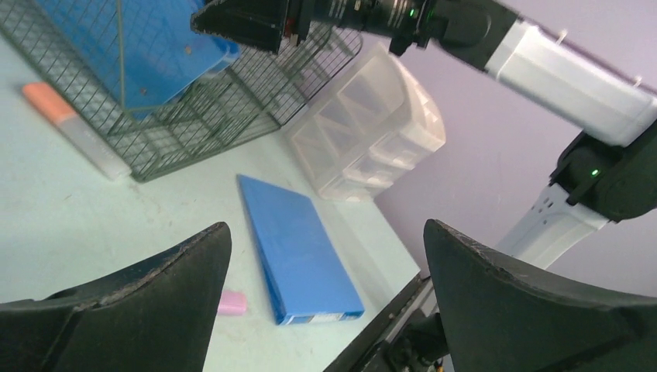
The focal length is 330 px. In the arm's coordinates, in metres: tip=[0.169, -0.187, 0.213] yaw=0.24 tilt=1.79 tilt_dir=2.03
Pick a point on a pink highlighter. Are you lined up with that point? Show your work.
Pink highlighter: pixel (233, 298)
Going straight down, the gripper lands: below the picture
Offset right in the picture: about 0.058 m
Offset up in the picture: about 0.104 m
Picture right, in the arm's axes = (cos(yaw), sin(yaw)) = (cos(0.24), sin(0.24)) = (0.971, 0.238)
Picture up, in the arm's axes = (-sin(yaw), cos(yaw)) = (-0.238, 0.971)
Move = offset right * picture right + offset up * picture up = 0.058 * (0.971, 0.238) + 0.104 * (-0.238, 0.971) = (0.032, 0.115) m
New position = tip + move = (0.169, -0.187) + (0.032, 0.115) = (0.201, -0.072) m
Distance to move = sqrt(0.032^2 + 0.115^2) = 0.119 m
Lined up (within 0.02 m)? 0.119 >= 0.02, so no
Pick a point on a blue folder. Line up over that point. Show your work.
Blue folder: pixel (313, 294)
Going straight down, the gripper lands: below the picture
Offset right in the picture: about 0.165 m
Offset up in the picture: about 0.171 m
Picture right, in the arm's axes = (cos(yaw), sin(yaw)) = (cos(0.24), sin(0.24)) = (0.971, 0.238)
Picture up, in the arm's axes = (-sin(yaw), cos(yaw)) = (-0.238, 0.971)
Move = offset right * picture right + offset up * picture up = 0.165 * (0.971, 0.238) + 0.171 * (-0.238, 0.971) = (0.120, 0.205) m
New position = tip + move = (0.169, -0.187) + (0.120, 0.205) = (0.289, 0.018) m
Distance to move = sqrt(0.120^2 + 0.205^2) = 0.238 m
Lined up before moving (within 0.02 m)? 0.238 >= 0.02, so no
